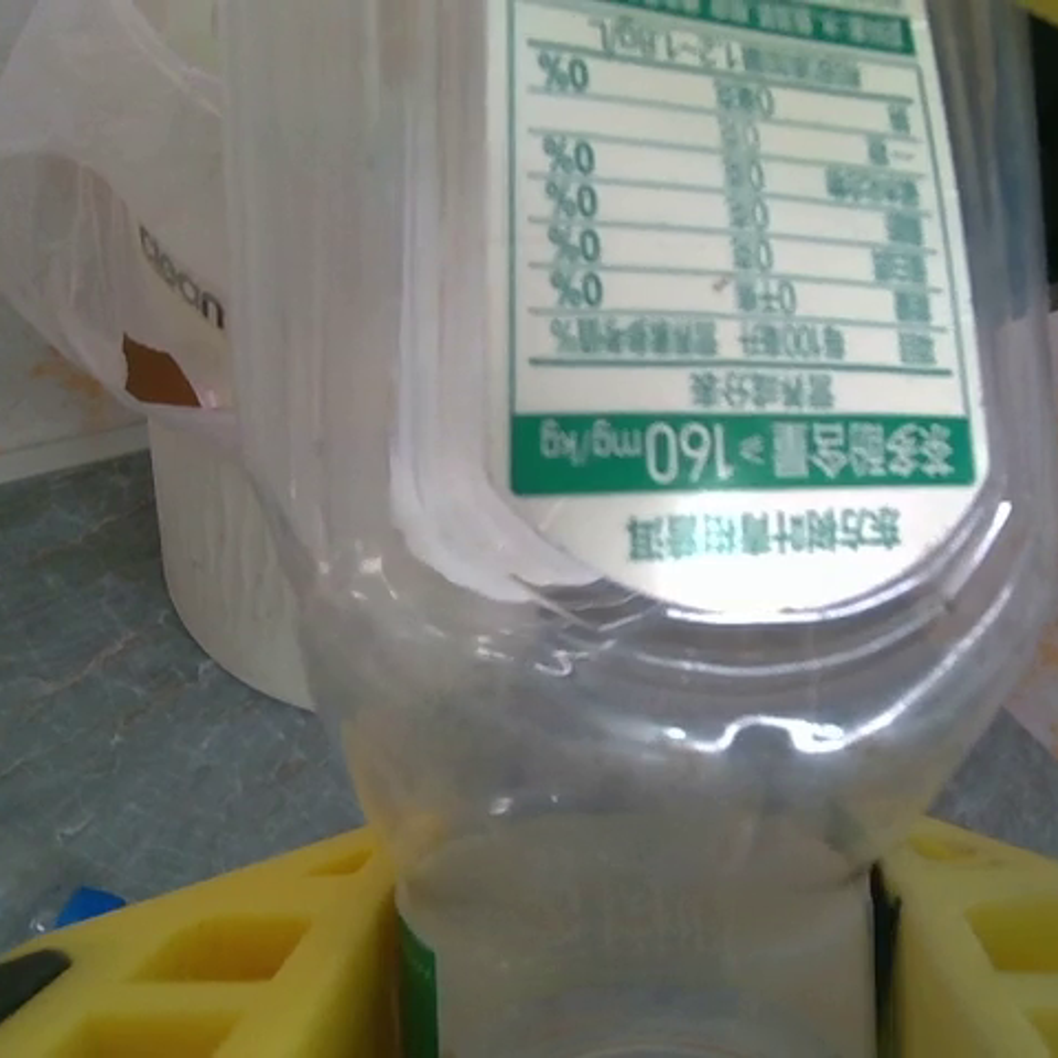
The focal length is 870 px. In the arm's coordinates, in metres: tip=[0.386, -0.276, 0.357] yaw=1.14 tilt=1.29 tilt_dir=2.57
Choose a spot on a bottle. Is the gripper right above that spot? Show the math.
Bottle: at (688, 441)
Where the gripper would land: (646, 851)
Gap right in the picture ~ -0.019 m (as if seen from straight overhead; perspective puts the point's pixel right of the landing spot)
Gap up in the picture ~ 0.001 m
Picture right, in the arm's axes = (cos(yaw), sin(yaw)) = (cos(1.14), sin(1.14)) = (0.418, 0.909)
Picture up, in the arm's axes = (-sin(yaw), cos(yaw)) = (-0.909, 0.418)
Move = gap right * picture right + gap up * picture up = -0.019 * (0.418, 0.909) + 0.001 * (-0.909, 0.418) = (-0.009, -0.017) m
New position = tip + move = (0.386, -0.276) + (-0.009, -0.017) = (0.377, -0.293) m
Length of the move = sqrt((-0.009)**2 + (-0.017)**2) = 0.019 m
Lined up (within 0.02 m)? 0.019 < 0.02, so yes
